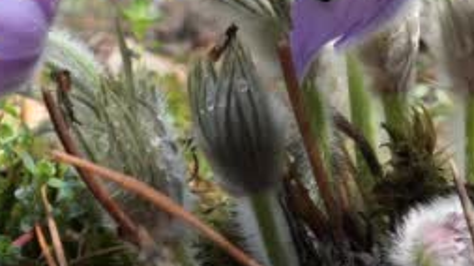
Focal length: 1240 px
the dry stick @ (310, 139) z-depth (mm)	298
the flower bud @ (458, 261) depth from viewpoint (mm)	292
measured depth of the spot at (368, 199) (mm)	338
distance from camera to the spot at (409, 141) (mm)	340
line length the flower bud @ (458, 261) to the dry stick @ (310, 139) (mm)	45
